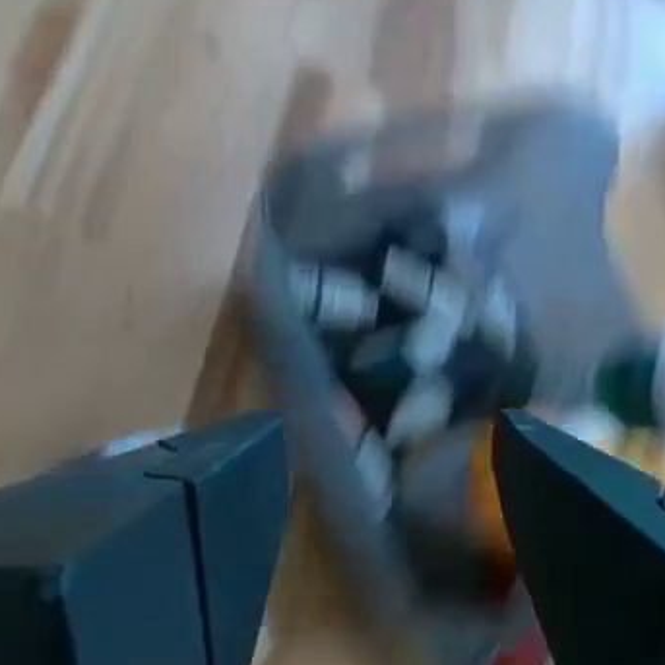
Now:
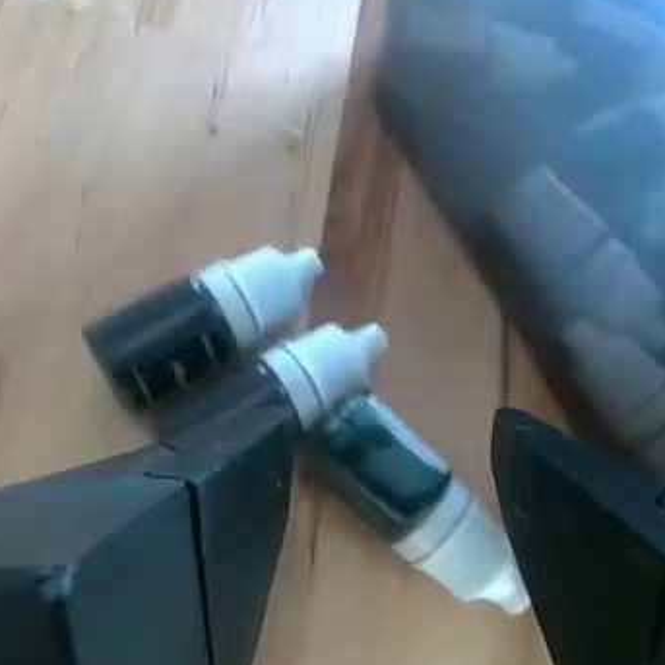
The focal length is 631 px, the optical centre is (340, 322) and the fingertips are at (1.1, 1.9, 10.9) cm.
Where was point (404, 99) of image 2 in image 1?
[259, 315]
